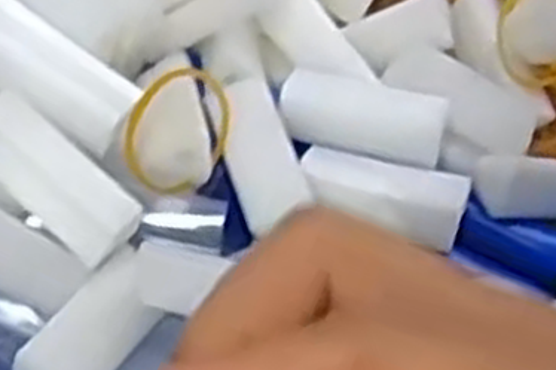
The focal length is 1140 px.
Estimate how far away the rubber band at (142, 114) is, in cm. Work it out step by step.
Edge pixels: (182, 61), (182, 195)
True size ≈ 3.5 cm
Apparent size = 195 - 61 = 134 px
Depth = focal length · true size / apparent size = 1140 · 3.5 / 134 = 29.8 cm
